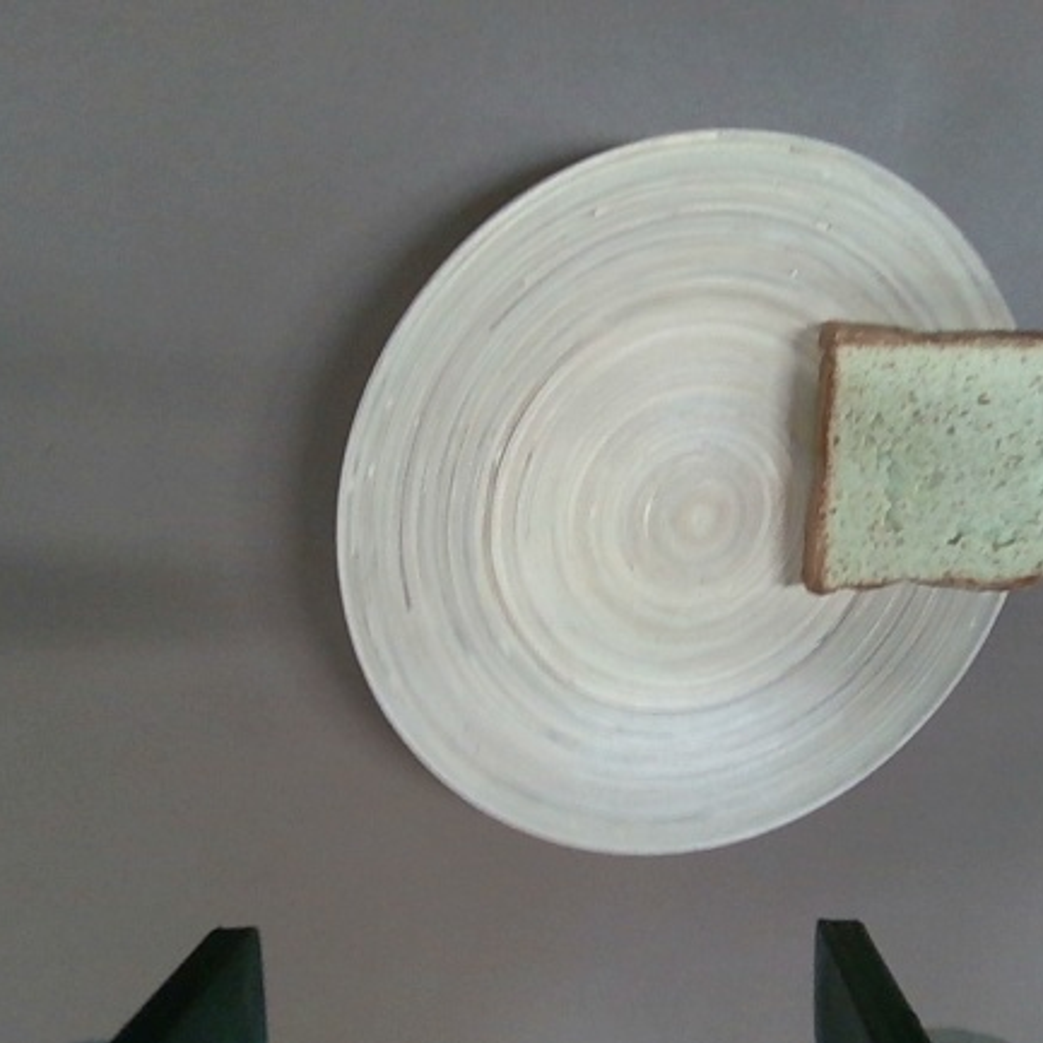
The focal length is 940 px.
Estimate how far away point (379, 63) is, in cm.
32.0
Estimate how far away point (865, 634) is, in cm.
44.0
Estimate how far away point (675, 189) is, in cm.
33.1
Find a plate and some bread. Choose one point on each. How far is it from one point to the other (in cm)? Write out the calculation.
Plate: pixel (591, 639), depth ≈ 40.6 cm
Bread: pixel (988, 458), depth ≈ 38.8 cm
Gap across the image ≈ 18.2 cm
Depth gap = 40.6 - 38.8 = 1.8 cm
Distance = √(gap across the image² + depth gap²) = √(18.2² + 1.8²) = 18.3 cm
